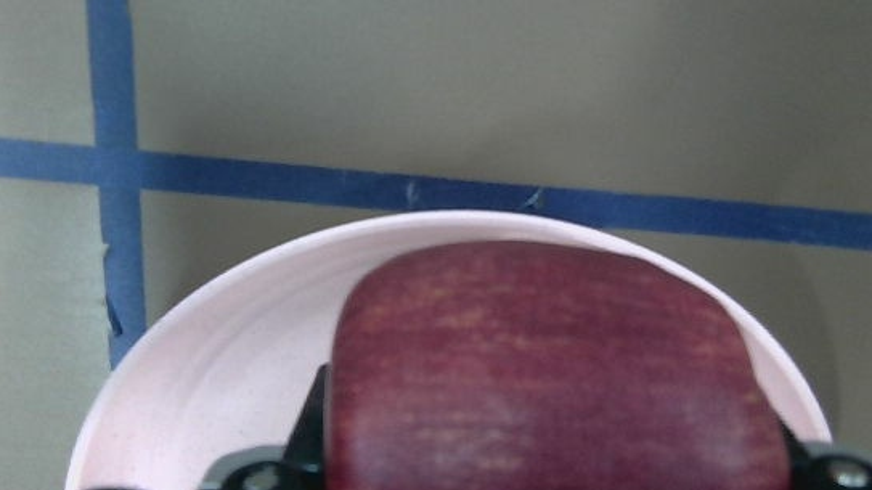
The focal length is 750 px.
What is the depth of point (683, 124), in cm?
18.2
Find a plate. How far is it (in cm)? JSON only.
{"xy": [212, 383], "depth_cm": 19.3}
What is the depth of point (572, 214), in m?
0.19
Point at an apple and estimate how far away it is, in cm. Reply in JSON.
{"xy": [554, 434], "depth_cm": 10.6}
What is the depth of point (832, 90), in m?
0.18
